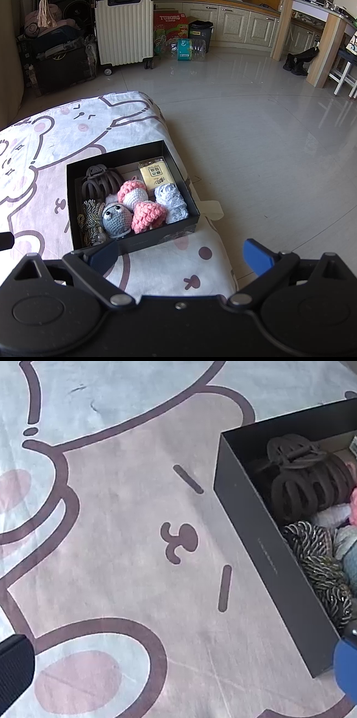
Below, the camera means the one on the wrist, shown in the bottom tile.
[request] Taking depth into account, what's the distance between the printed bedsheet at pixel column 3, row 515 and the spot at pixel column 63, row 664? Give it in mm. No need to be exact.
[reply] 142
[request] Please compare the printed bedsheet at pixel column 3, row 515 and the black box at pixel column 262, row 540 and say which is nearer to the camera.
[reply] black box
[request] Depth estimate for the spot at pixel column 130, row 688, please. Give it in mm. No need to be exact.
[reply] 303
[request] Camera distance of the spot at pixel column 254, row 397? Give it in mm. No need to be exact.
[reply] 441
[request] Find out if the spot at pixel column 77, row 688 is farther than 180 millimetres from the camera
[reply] Yep
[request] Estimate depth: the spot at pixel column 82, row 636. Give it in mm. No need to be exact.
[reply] 321
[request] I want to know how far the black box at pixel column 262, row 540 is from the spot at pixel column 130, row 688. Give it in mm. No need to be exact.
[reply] 138
